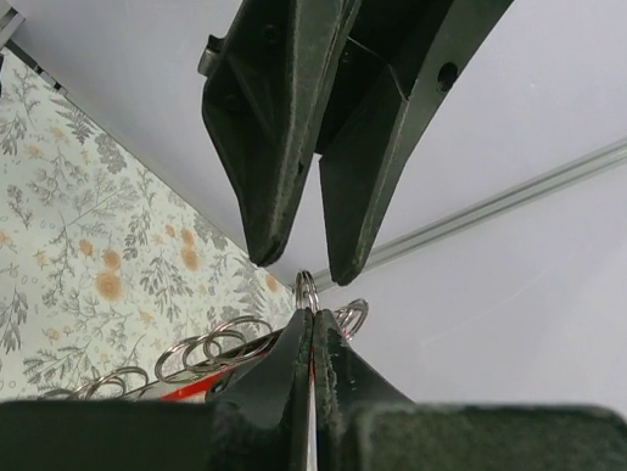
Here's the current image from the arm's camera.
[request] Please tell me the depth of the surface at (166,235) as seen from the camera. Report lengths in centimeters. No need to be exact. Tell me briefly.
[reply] In this image, the depth of the surface at (166,235) is roughly 74 centimeters.
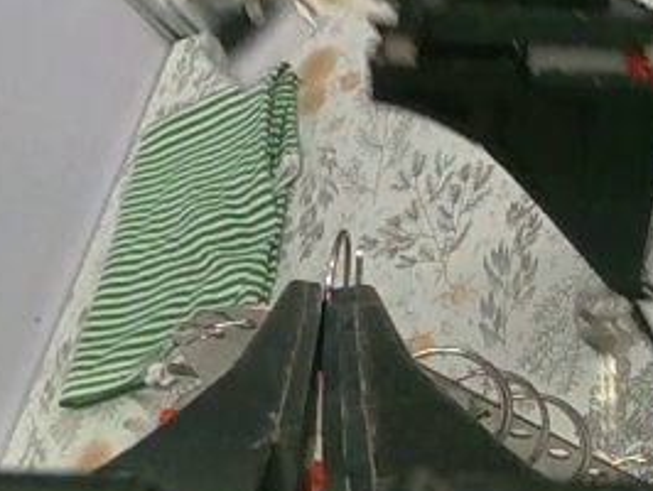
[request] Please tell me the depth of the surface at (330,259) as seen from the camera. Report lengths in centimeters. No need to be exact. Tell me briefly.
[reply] In this image, the depth of the surface at (330,259) is roughly 66 centimeters.
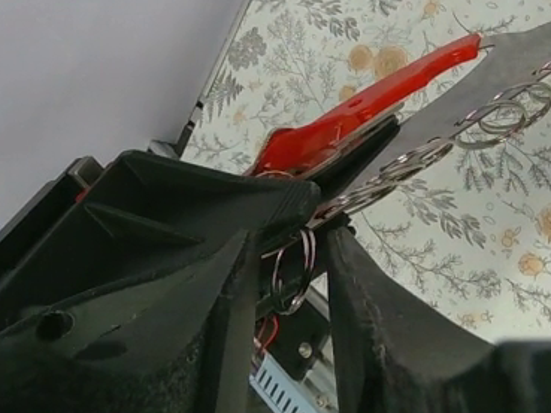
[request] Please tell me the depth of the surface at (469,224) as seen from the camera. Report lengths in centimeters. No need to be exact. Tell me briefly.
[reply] In this image, the depth of the surface at (469,224) is roughly 49 centimeters.
